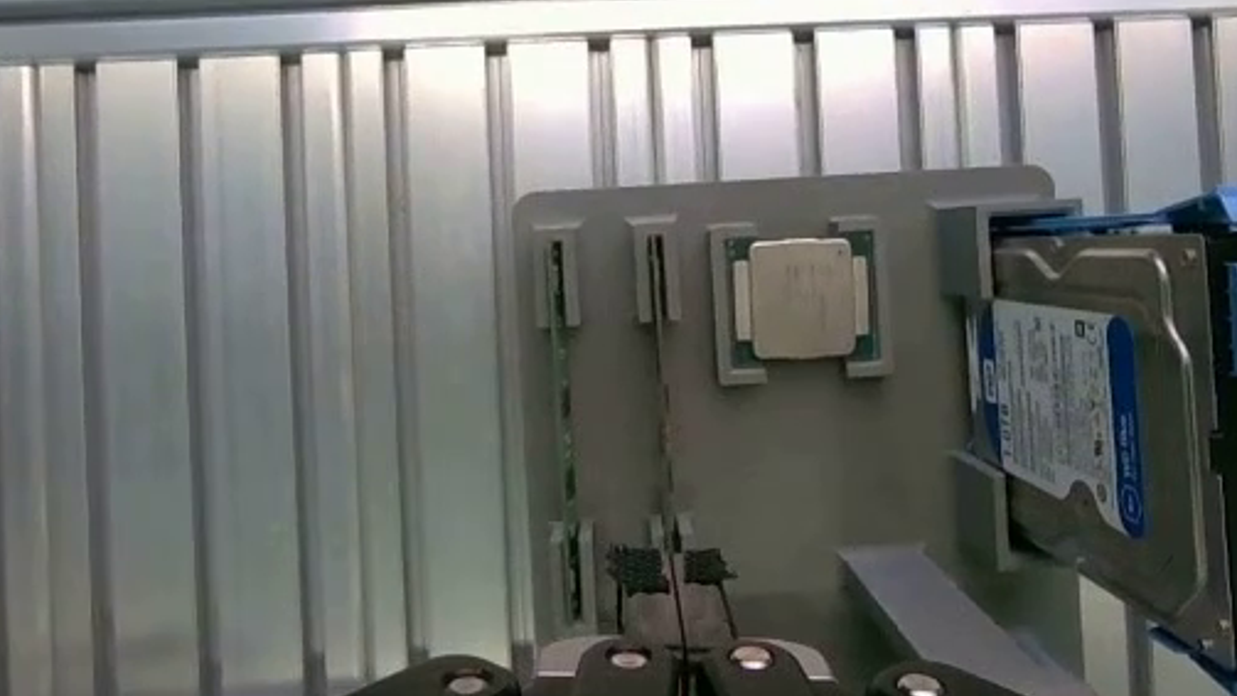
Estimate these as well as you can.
Query: For my lab report, what is the width of the square silver processor @ (800, 316) (m)? Just the number.
Result: 0.039
Query: i need the depth for the hard drive @ (1144, 458)
I need it in m. Just the number.
Result: 0.248
